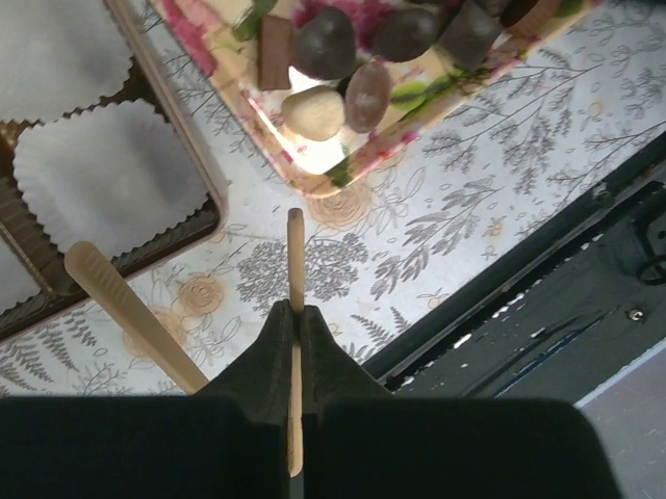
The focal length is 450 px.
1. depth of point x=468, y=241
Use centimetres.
Roughly 30.6 centimetres
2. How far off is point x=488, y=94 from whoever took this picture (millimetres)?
Roughly 275 millimetres
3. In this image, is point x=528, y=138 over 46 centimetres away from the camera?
No
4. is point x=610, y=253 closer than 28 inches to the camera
Yes
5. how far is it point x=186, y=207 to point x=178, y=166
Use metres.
Roughly 0.023 metres
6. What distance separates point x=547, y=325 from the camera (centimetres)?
Roughly 34.2 centimetres
